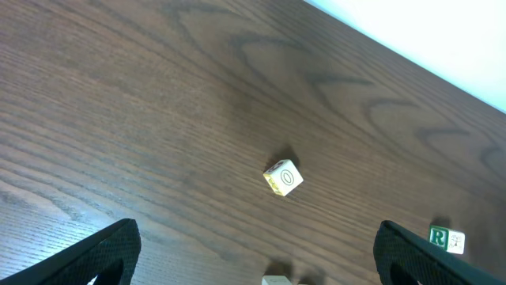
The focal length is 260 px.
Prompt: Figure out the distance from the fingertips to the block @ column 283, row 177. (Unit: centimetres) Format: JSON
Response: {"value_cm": 20}

